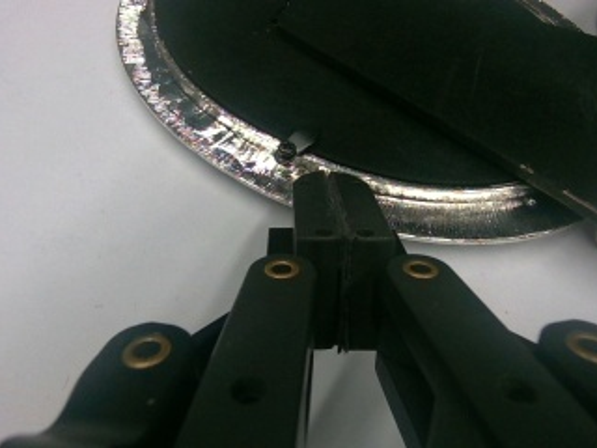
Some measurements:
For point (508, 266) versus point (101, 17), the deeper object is point (101, 17).
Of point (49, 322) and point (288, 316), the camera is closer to point (288, 316).
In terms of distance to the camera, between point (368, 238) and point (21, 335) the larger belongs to point (21, 335).
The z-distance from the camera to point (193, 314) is 10.3 centimeters.
